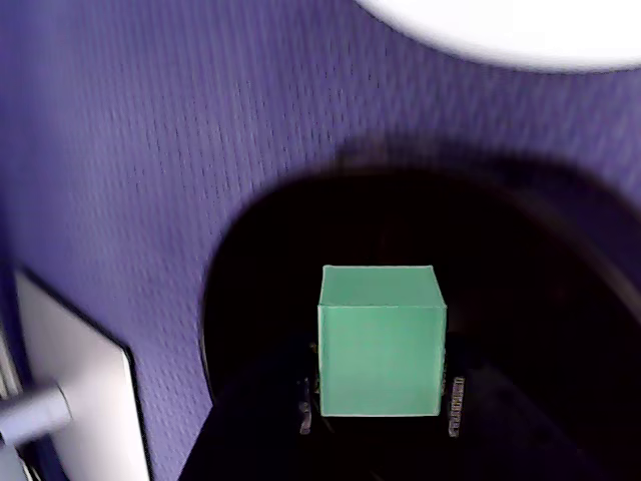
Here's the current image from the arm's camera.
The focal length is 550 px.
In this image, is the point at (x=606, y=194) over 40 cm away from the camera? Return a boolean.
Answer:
False
